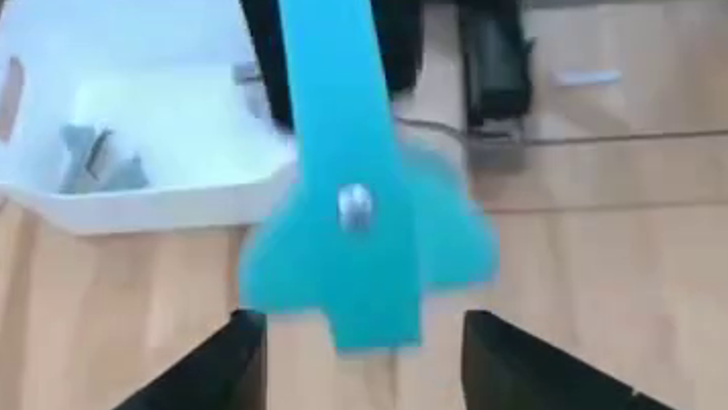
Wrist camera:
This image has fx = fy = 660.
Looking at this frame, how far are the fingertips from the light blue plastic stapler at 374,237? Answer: 0.8 in.
